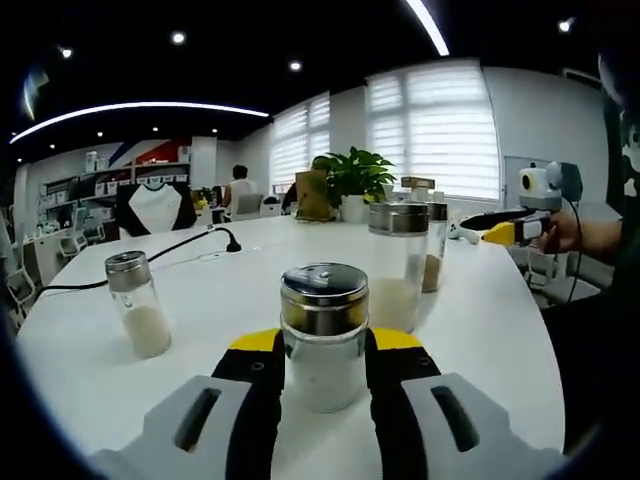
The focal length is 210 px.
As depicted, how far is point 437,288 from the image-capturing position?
262mm

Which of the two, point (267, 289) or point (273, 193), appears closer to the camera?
point (267, 289)

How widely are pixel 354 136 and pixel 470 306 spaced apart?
2921 mm

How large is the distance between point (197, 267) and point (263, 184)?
14.405ft

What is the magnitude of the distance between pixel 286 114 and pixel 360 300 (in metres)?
4.429

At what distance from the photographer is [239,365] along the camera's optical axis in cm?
6.8

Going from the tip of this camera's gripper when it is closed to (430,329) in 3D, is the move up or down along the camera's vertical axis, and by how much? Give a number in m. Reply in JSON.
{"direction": "down", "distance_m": 0.042}

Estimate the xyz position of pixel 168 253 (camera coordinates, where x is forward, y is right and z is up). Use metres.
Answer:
(0.434, -0.415, -0.042)

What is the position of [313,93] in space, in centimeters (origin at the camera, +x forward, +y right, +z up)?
(300.4, -23.4, 247.4)

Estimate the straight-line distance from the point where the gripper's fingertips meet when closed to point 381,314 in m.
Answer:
0.072

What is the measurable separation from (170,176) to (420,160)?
4.808 m

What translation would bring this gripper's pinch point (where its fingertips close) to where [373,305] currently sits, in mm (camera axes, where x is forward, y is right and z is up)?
(55, 44, -11)

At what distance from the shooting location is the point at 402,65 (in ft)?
6.414

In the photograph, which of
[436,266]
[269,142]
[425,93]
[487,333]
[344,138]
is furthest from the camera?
[269,142]

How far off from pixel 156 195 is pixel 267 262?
2.935 ft

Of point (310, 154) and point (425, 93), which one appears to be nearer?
point (425, 93)

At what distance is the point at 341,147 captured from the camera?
287.5 centimetres

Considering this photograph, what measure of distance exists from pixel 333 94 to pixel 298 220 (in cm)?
277.0

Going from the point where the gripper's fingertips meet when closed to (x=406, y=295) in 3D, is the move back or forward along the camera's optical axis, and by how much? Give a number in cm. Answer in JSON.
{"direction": "forward", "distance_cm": 4.0}

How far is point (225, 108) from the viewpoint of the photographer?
9.369 ft

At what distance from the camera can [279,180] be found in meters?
4.037

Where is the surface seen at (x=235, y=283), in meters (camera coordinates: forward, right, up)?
(0.291, -0.138, -0.070)

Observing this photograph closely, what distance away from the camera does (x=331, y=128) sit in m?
2.926

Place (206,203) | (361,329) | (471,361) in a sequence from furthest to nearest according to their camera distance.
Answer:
1. (206,203)
2. (471,361)
3. (361,329)

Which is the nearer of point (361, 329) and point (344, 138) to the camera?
point (361, 329)

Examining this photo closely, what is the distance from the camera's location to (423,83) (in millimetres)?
1892

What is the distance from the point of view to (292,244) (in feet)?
1.785
